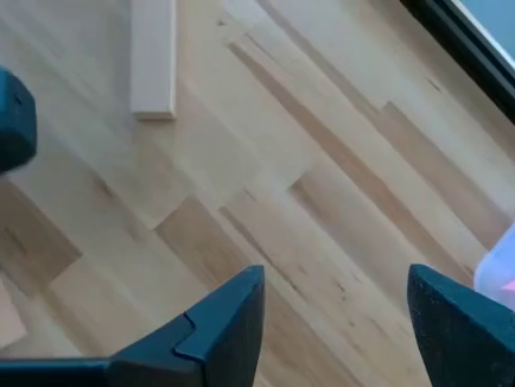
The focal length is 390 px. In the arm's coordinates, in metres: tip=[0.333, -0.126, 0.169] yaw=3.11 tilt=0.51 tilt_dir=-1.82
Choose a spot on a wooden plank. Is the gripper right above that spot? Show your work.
Wooden plank: pixel (154, 59)
Spot straight below the gripper: (289, 273)
Offset right in the image ≈ -0.101 m
Offset up in the image ≈ 0.152 m
Image right, in the arm's axes = (cos(yaw), sin(yaw)) = (cos(3.11), sin(3.11)) = (-1.000, 0.032)
Image up, in the arm's axes = (-sin(yaw), cos(yaw)) = (-0.032, -1.000)
Move = offset right · image right + offset up · image up = -0.101 · (-1.000, 0.032) + 0.152 · (-0.032, -1.000) = (0.096, -0.155) m
New position = tip + move = (0.333, -0.126) + (0.096, -0.155) = (0.429, -0.281) m
Distance to move = √(0.096² + (-0.155)²) = 0.182 m
Lined up (within 0.02 m)? 0.182 ≥ 0.02, so no
